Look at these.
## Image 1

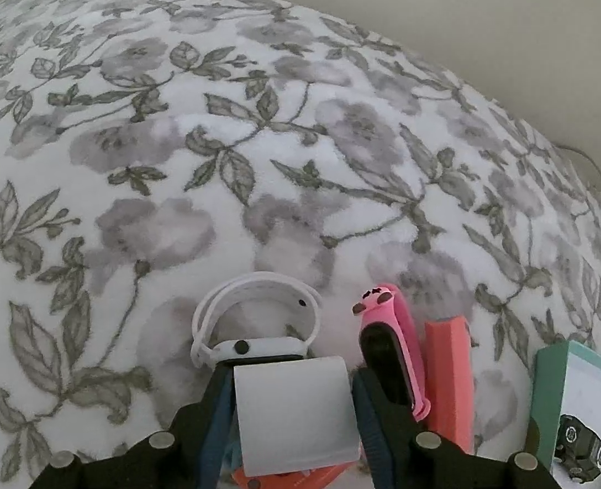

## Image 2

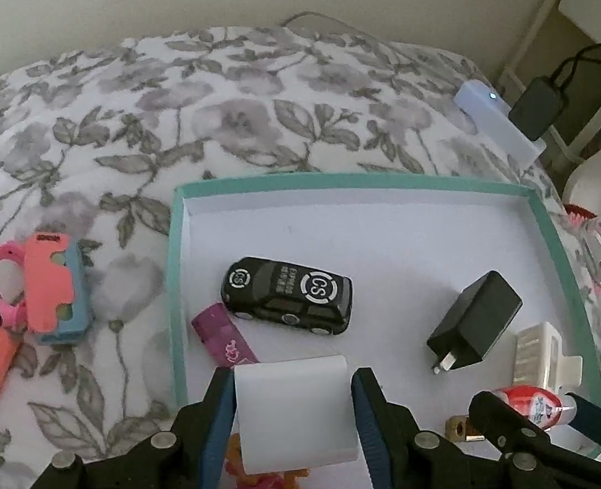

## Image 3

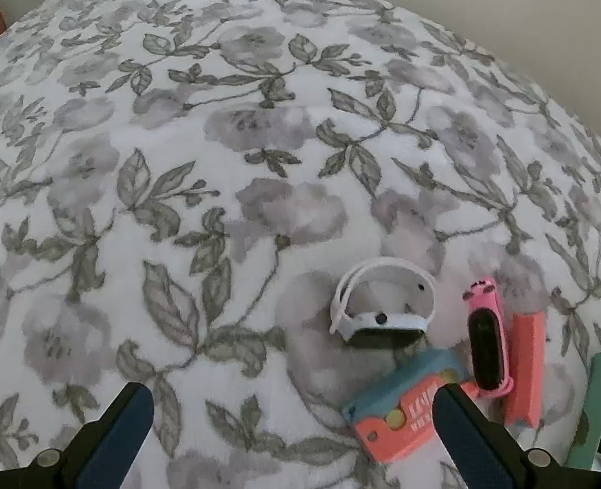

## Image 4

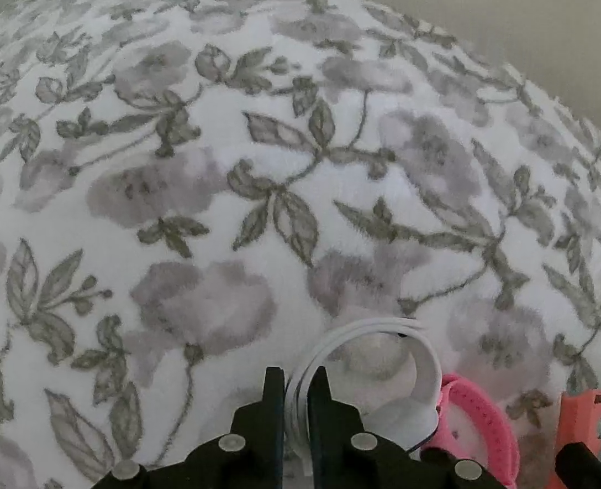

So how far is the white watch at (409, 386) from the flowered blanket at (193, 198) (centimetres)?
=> Approx. 14.1cm.
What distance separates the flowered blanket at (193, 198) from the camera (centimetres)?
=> Approx. 17.0cm.
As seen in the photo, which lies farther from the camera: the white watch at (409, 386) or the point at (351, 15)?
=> The point at (351, 15).
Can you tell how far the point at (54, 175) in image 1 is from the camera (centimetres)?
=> Approx. 17.4cm.
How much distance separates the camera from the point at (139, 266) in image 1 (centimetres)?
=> Approx. 16.2cm.
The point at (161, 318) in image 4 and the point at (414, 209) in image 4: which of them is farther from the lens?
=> The point at (414, 209) in image 4.
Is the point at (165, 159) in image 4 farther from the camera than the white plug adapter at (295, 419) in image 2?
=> Yep.
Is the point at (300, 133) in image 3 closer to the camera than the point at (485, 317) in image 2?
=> Nope.
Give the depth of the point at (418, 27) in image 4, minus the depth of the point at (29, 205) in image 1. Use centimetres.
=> 10.7cm.
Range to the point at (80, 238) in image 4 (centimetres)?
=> Approx. 15.6cm.
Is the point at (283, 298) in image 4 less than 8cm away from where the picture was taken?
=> Nope.
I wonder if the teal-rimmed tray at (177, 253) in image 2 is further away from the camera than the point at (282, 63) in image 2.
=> Nope.
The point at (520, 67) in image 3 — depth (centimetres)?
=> Approx. 32.4cm.
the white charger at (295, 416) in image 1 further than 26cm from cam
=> Nope.
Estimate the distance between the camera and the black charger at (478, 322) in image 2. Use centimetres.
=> Approx. 16.4cm.
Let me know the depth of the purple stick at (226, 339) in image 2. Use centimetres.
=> Approx. 17.1cm.
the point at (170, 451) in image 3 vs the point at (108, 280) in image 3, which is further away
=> The point at (108, 280) in image 3.
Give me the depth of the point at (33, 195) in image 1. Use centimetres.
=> Approx. 16.5cm.
